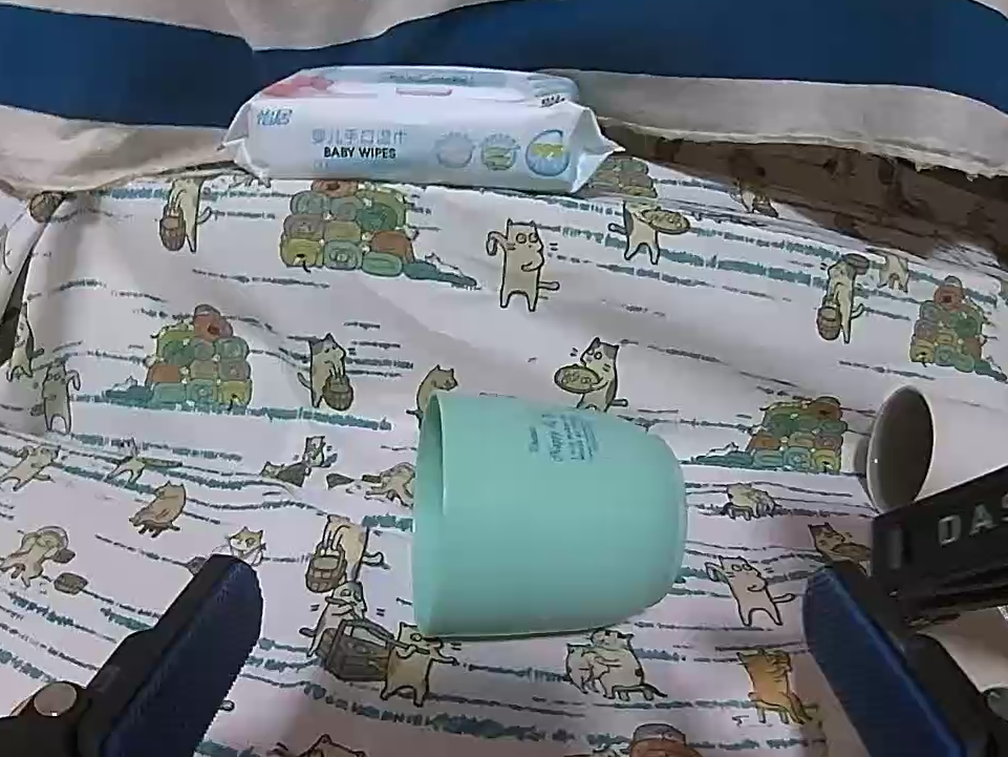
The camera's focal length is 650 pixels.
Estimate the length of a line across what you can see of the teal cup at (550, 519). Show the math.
True span ≈ 8.3 cm
Opposite edges: (545, 634), (555, 405)
Span in the image = √((555 - 545)² + (634 - 405)²) = 229 px
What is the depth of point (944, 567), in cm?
11.3
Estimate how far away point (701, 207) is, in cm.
41.2
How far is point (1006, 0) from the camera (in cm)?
27.6
